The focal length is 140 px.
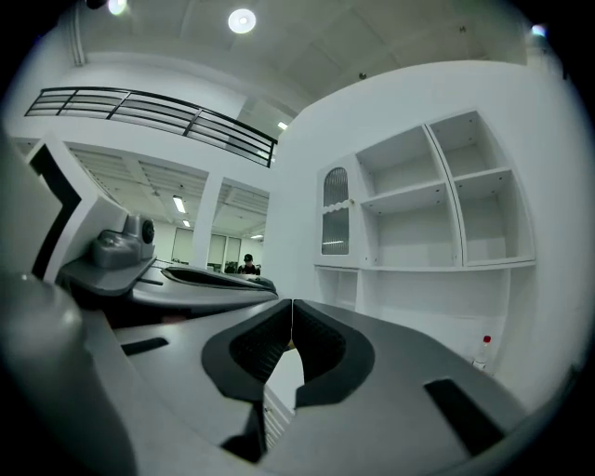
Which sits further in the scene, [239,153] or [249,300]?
[239,153]

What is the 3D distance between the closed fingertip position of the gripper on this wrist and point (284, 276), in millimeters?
1455

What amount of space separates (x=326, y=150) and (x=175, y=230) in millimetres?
6207

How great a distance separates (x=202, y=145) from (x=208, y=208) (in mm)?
976

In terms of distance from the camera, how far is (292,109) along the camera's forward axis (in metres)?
2.852

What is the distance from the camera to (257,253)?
16.904ft

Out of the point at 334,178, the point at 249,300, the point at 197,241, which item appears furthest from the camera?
the point at 197,241

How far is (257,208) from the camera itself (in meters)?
3.315

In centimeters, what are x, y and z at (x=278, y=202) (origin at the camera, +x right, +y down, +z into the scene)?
(-22.9, -45.1, 194.2)

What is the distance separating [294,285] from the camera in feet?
4.412

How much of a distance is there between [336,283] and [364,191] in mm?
607

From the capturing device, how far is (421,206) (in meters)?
0.577

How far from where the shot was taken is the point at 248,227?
4705 millimetres

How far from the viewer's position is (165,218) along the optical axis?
3981 mm

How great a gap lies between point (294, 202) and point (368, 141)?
977 millimetres

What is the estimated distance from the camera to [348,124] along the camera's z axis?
1.110 metres

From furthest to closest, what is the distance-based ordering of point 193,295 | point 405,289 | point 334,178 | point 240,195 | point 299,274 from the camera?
point 240,195 > point 299,274 > point 334,178 > point 405,289 > point 193,295

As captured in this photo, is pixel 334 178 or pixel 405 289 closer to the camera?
pixel 405 289

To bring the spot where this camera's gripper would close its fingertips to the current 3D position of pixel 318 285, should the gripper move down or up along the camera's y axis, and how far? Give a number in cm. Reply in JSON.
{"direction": "down", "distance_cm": 24.9}

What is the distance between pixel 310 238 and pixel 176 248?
19.768ft

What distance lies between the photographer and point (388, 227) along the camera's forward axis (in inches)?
28.86

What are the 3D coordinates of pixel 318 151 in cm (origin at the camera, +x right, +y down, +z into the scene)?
(26.0, -91.7, 141.1)

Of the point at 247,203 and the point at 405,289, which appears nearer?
the point at 405,289

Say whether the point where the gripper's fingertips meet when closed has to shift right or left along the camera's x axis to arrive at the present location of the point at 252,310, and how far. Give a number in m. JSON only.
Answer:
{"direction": "left", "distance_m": 0.022}

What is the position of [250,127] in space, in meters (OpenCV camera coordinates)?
(-0.866, -2.090, 2.318)

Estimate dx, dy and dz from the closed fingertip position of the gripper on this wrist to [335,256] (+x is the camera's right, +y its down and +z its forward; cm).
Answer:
(21.6, 6.0, 60.3)

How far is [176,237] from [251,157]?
489.3 centimetres
